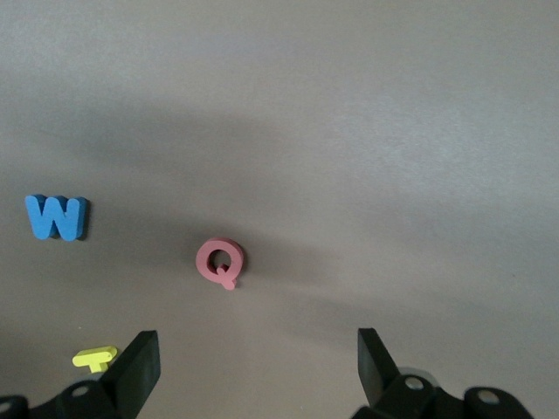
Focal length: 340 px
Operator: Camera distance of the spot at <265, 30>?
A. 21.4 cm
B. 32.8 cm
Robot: A. 21.4 cm
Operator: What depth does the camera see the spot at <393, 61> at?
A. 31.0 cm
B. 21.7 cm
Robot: B. 21.7 cm
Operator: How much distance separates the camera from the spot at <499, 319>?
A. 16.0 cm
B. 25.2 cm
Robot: B. 25.2 cm
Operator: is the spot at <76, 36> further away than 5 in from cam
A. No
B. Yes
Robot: B. Yes
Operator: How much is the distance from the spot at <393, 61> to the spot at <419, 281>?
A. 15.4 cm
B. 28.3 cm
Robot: A. 15.4 cm
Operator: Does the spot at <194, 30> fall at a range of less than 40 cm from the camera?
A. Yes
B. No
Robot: A. Yes
